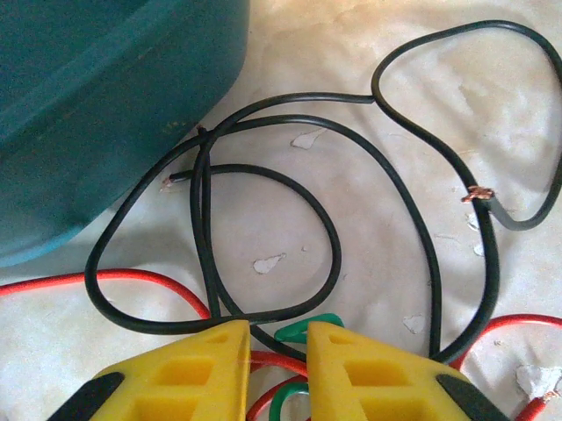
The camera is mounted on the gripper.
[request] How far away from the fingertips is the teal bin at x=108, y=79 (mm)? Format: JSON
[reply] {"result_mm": 74}
